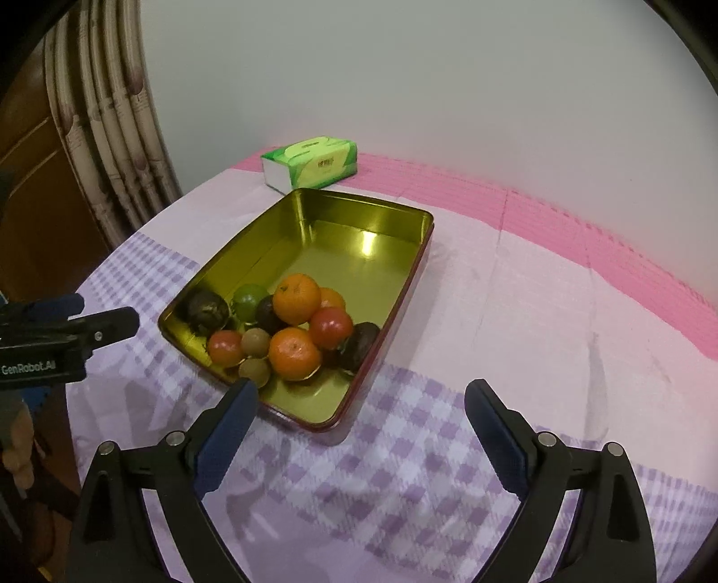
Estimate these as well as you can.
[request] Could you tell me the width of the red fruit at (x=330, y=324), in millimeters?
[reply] 32 mm
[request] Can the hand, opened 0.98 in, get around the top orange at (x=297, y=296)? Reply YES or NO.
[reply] NO
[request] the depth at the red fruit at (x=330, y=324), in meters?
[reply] 0.190 m
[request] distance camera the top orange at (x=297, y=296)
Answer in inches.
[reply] 7.6 in
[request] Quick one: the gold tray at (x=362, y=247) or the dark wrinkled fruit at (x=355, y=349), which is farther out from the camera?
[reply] the gold tray
